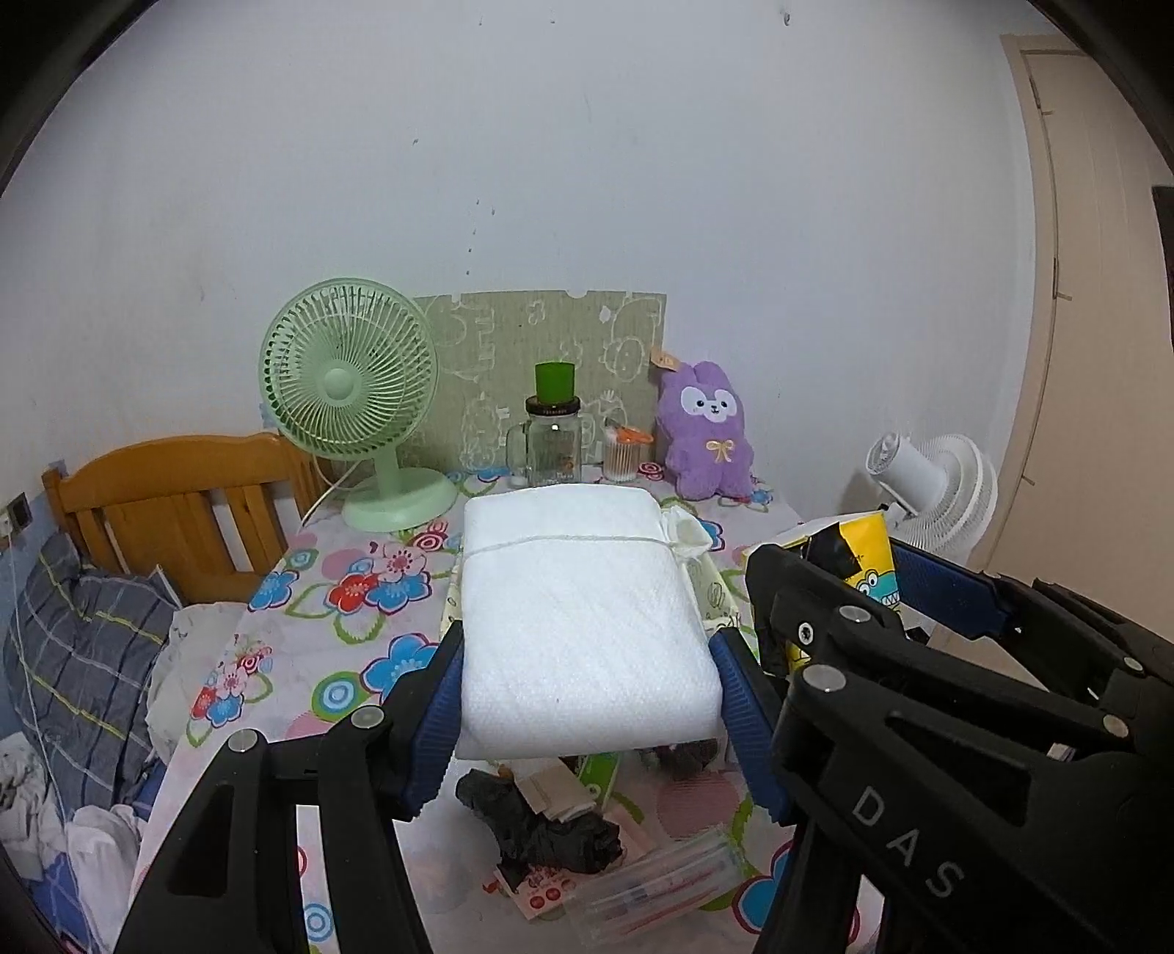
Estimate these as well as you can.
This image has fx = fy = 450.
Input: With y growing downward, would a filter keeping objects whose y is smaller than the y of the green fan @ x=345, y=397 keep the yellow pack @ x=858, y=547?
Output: No.
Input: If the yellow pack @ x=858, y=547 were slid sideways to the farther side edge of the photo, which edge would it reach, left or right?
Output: Left.
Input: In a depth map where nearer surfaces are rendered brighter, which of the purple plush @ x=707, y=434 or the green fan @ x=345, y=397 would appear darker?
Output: The purple plush.
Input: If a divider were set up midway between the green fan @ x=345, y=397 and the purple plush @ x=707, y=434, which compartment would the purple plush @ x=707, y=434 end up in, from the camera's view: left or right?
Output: Right.
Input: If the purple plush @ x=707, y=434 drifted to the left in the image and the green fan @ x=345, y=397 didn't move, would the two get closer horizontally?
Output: Yes.
